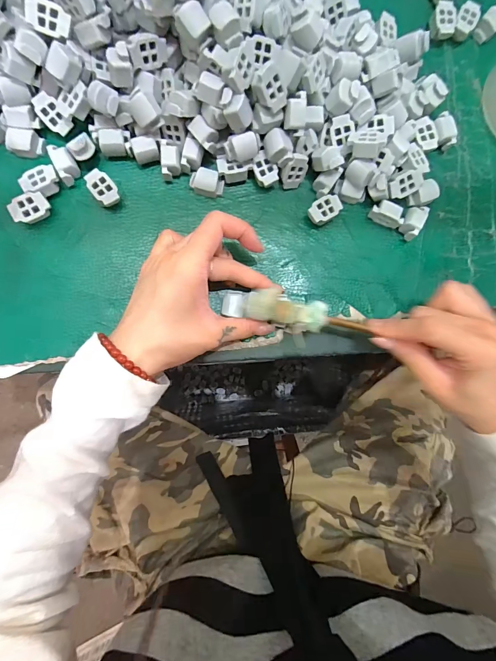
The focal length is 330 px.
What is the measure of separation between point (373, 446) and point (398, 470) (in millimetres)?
45

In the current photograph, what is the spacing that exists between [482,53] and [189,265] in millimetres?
333

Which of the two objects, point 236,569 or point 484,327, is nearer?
point 484,327

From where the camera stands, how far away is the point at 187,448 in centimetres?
50.5

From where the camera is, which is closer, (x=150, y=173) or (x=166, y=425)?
(x=150, y=173)

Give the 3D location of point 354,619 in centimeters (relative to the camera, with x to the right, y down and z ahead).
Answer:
(9.1, 24.7, 27.9)

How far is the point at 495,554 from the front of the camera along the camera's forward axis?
0.297 meters

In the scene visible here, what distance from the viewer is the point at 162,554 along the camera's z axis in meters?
0.411

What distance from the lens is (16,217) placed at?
24.9 cm

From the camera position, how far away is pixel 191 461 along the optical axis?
1.603ft

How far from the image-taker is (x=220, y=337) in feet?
0.780

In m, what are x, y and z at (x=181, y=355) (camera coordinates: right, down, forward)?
(-0.046, 0.017, 0.229)

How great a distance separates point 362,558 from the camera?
1.294ft

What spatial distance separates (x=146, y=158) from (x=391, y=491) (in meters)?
0.491

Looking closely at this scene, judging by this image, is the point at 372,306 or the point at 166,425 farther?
the point at 166,425

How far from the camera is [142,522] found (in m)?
0.421

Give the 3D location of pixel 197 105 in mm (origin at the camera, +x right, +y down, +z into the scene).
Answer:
(-37, -166, 246)

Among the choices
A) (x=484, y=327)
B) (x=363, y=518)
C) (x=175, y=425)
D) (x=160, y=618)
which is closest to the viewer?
(x=484, y=327)

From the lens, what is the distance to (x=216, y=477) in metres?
0.470

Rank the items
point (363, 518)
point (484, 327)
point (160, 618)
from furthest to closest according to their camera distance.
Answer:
point (363, 518) → point (160, 618) → point (484, 327)

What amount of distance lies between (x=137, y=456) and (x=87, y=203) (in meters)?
0.345

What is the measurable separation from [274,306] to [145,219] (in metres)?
0.130

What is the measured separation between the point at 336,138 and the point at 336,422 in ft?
1.398
